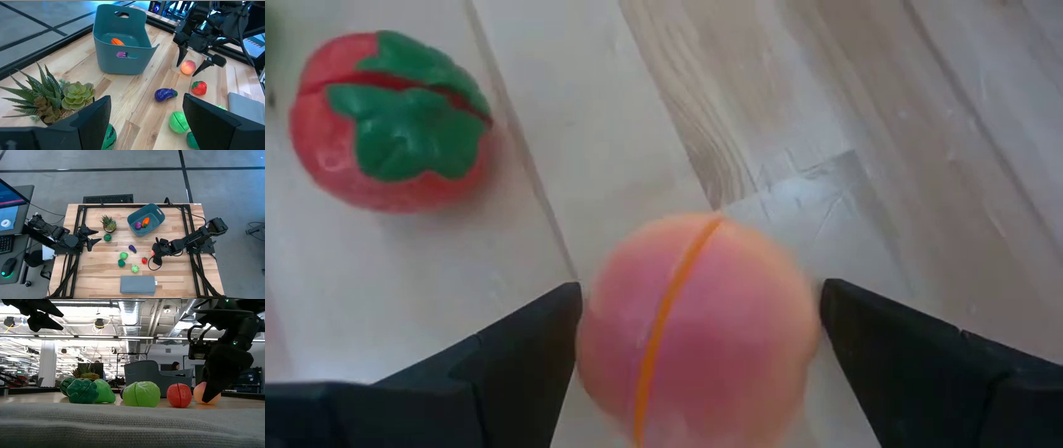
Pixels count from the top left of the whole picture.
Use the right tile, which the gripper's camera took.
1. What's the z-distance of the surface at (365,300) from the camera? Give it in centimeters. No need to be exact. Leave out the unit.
13
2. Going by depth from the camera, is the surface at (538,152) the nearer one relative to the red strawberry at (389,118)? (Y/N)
N
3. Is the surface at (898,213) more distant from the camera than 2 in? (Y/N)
Y
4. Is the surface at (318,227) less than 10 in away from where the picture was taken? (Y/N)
Y
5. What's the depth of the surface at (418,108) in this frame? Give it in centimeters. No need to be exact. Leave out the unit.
9
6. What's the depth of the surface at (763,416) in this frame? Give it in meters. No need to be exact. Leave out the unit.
0.08
